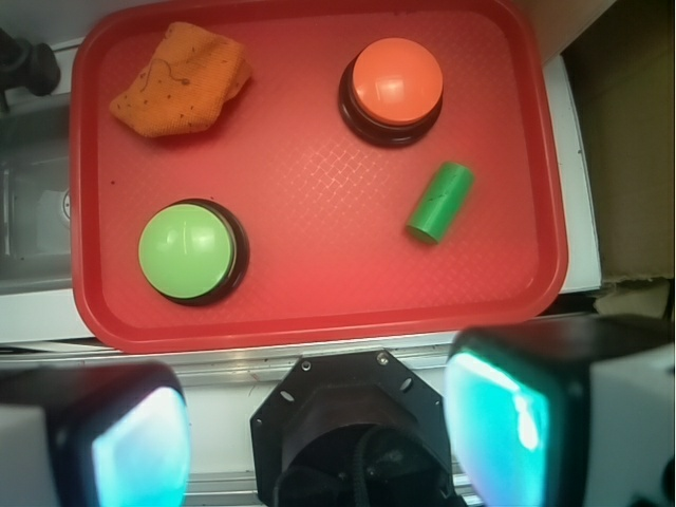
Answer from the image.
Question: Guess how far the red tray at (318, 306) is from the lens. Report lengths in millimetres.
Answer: about 292 millimetres

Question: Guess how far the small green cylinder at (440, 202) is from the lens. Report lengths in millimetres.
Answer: about 274 millimetres

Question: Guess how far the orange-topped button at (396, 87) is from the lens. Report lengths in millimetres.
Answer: about 267 millimetres

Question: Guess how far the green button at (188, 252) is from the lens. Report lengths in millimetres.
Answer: about 258 millimetres

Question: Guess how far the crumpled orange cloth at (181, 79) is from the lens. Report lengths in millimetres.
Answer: about 259 millimetres

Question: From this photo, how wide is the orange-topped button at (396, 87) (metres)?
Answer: about 0.071 metres

